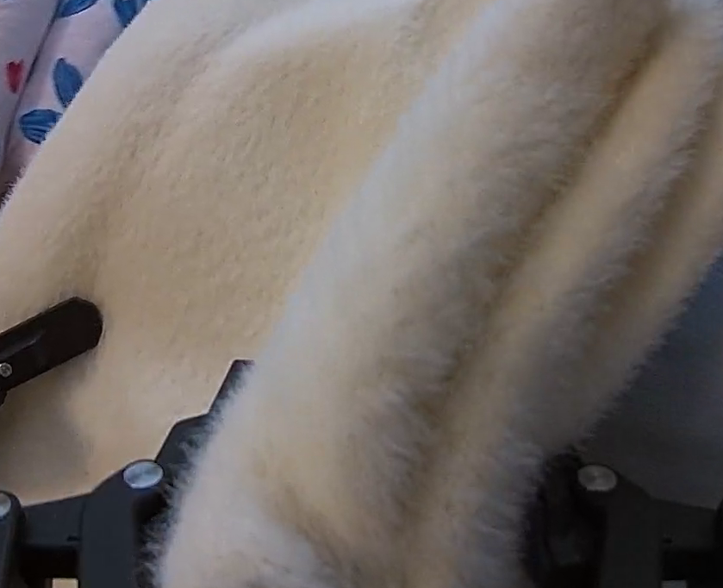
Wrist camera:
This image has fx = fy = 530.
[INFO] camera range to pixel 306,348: 8 cm
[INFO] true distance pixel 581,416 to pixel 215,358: 10 cm
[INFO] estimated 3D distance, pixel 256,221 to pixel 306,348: 8 cm
